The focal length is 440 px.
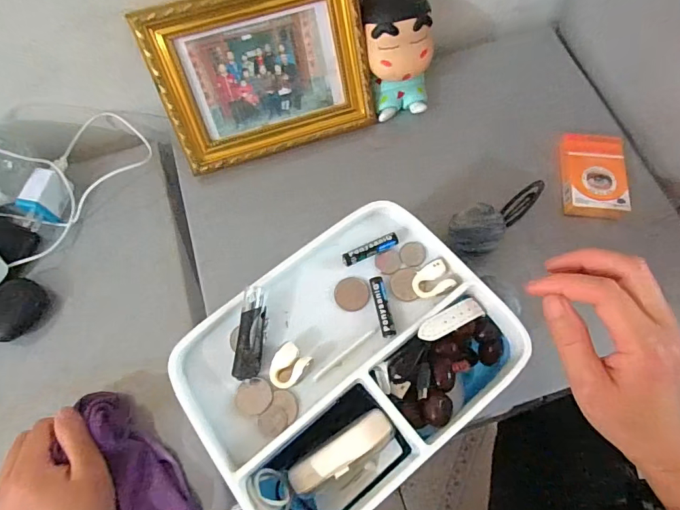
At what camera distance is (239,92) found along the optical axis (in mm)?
439

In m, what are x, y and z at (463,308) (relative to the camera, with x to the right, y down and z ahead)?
(0.083, 0.036, 0.295)

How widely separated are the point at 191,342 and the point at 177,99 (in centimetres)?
24.8

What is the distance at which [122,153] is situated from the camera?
50.2cm

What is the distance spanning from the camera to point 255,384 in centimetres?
29.4

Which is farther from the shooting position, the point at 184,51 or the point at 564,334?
the point at 184,51

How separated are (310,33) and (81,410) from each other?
1.297ft

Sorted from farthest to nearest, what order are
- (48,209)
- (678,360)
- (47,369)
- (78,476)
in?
(48,209), (47,369), (78,476), (678,360)

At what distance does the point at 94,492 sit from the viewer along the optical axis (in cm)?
33.2

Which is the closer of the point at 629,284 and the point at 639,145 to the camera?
the point at 629,284

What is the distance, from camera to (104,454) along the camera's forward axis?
0.346 metres

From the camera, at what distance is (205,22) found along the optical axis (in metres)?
0.395

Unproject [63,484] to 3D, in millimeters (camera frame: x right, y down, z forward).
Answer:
(-204, 169, 324)

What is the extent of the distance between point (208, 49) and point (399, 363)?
0.331 metres

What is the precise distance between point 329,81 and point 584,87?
1.003ft

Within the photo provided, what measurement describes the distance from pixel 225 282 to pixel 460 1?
0.403 metres

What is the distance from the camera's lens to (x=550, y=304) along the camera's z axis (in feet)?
0.923

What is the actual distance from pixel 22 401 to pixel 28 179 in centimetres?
21.1

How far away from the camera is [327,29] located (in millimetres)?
427

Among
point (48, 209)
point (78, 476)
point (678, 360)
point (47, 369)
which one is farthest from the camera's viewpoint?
point (48, 209)

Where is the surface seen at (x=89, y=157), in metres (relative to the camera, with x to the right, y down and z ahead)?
(-0.272, -0.106, 0.474)

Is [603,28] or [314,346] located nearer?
[314,346]

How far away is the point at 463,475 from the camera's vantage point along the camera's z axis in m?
0.753
